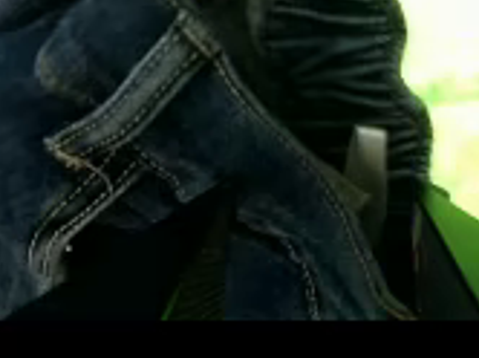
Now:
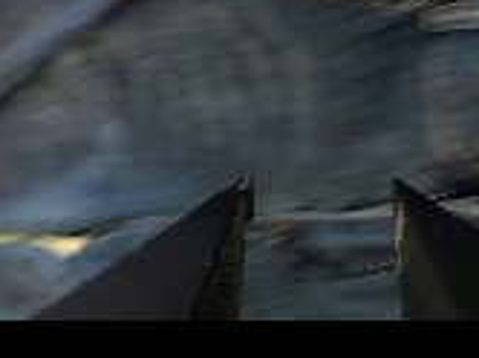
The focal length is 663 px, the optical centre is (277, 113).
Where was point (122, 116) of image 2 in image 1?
out of view
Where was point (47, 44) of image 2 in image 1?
out of view
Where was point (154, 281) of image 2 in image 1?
on the gripper
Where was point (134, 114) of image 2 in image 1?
out of view
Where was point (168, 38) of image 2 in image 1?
out of view
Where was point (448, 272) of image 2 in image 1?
on the gripper
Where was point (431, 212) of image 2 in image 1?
on the gripper
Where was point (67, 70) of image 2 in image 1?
out of view
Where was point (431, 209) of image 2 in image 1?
on the gripper
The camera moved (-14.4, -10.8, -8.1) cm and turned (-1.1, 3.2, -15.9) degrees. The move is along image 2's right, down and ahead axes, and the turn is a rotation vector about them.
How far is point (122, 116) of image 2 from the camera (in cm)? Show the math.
Match in image 1: out of view, so can't triangulate
Depth by eye ≈ 38.9 cm
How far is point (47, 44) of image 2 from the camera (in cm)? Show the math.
Match in image 1: out of view, so can't triangulate
Depth by eye ≈ 40.9 cm
